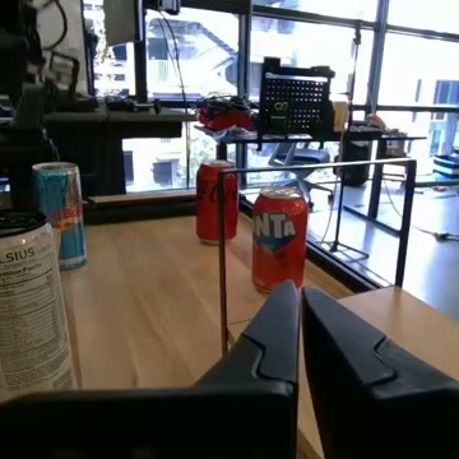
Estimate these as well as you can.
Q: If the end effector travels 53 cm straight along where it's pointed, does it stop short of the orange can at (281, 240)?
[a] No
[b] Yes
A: a
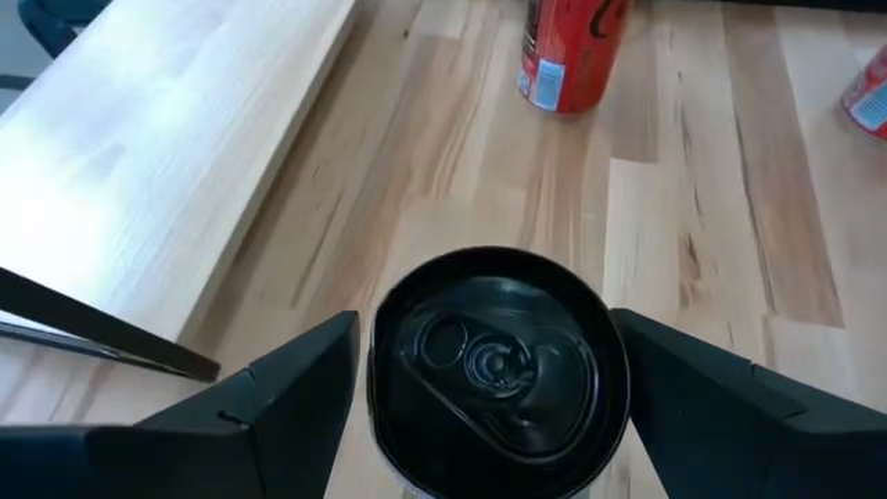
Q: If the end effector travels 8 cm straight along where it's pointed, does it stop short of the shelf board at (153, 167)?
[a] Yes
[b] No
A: a
